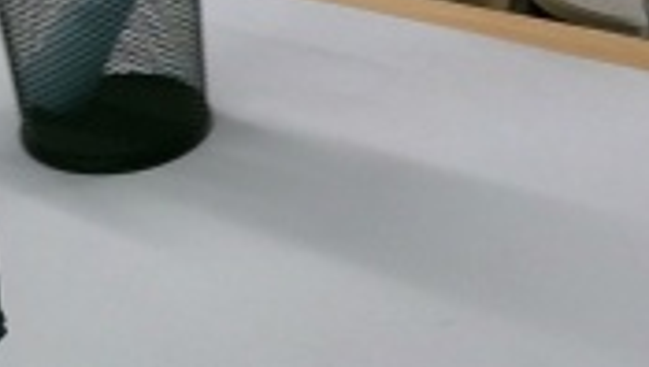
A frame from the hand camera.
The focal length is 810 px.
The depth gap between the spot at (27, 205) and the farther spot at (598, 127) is 0.056 m.
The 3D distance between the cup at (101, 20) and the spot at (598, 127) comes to 0.213 m.
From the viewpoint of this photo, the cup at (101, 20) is 0.284 m away.
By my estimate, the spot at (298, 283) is 0.262 m from the camera.
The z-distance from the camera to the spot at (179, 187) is 0.309 m.
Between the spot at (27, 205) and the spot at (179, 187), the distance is 0.057 m.
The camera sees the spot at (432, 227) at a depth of 0.290 m.
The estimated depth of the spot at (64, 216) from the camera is 0.292 m.
